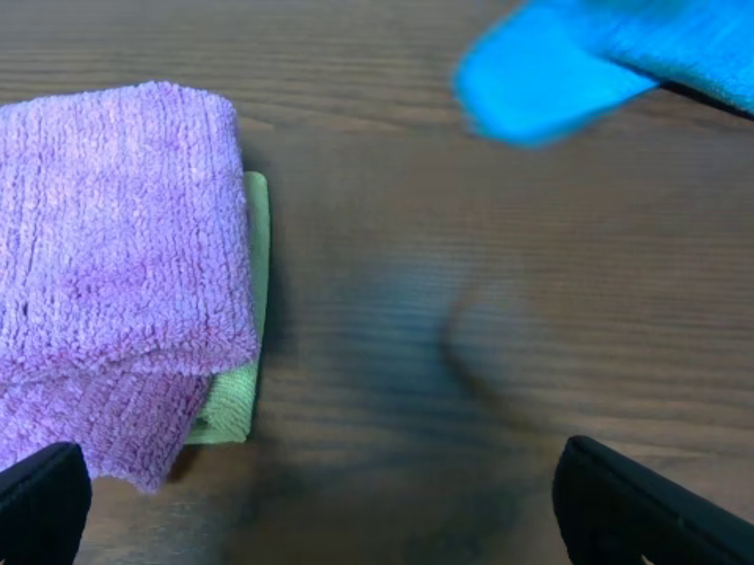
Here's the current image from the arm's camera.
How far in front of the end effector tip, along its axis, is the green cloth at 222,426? 7.4 cm
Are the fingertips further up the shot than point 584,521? Yes
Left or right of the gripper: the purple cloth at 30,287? Left
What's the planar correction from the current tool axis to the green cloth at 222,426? Left by 3.2 cm, down by 5.7 cm
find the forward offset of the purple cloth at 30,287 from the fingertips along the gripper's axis 7.3 cm
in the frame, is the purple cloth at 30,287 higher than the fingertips Yes
